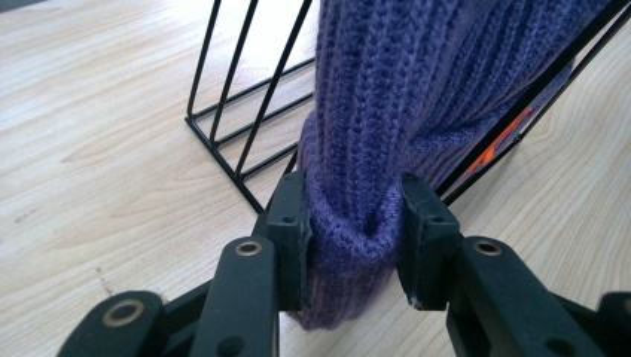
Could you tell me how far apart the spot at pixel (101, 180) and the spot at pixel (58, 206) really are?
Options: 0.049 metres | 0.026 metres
0.026 metres
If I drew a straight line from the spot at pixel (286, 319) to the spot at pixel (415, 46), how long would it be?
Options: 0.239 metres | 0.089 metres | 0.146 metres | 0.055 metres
0.146 metres
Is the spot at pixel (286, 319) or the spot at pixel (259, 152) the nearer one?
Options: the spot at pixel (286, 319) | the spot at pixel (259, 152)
the spot at pixel (286, 319)
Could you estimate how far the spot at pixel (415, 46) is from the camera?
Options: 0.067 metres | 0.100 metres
0.067 metres
